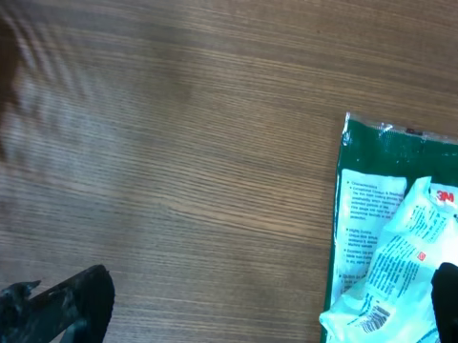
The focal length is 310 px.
<question>In which direction and by how much should the end effector translate sideways to align with the green packet at x=391, y=153? Reply in plain English.</question>
<answer>Estimate: 9.3 cm to the right.</answer>
<question>What's the along-axis gap between the gripper tips and the green packet at x=391, y=153? Reply in plain English.</question>
<answer>It's 15.7 cm.</answer>
